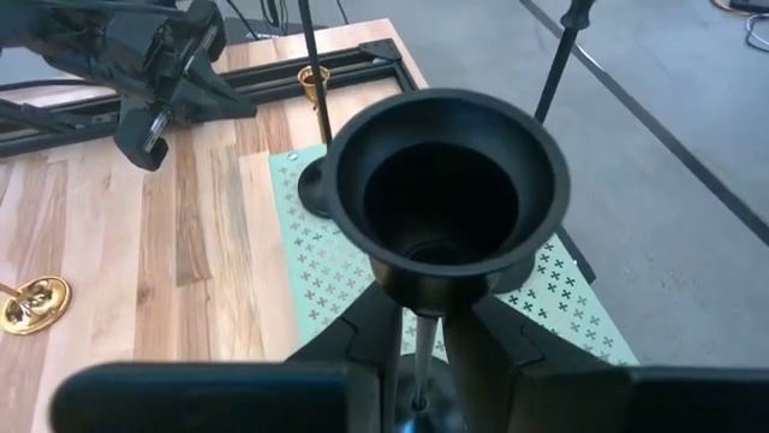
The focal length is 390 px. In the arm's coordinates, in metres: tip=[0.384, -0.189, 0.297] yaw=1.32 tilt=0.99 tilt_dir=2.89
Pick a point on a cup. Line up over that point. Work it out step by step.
Cup: at (443, 193)
Where the gripper would land: (422, 285)
Error right in the image ≈ 0.003 m
Error up in the image ≈ 0.009 m
Image right, in the arm's axes = (cos(yaw), sin(yaw)) = (cos(1.32), sin(1.32)) = (0.248, 0.969)
Image up, in the arm's axes = (-sin(yaw), cos(yaw)) = (-0.969, 0.248)
Move = error right × image right + error up × image up = 0.003 × (0.248, 0.969) + 0.009 × (-0.969, 0.248) = (-0.008, 0.005) m
Target = tip + move = (0.384, -0.189) + (-0.008, 0.005) = (0.376, -0.184) m
Distance to move = √((-0.008)² + 0.005²) = 0.009 m
Lined up already (within 0.02 m)? 0.009 < 0.02, so yes
